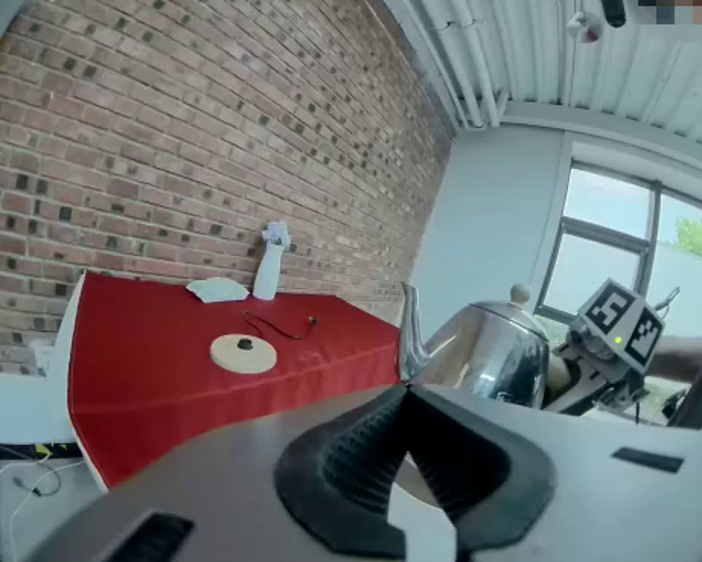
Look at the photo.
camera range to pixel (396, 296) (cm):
207
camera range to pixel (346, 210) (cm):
132
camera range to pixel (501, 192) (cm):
165
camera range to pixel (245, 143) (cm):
82
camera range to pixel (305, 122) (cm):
95
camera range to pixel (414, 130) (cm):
149
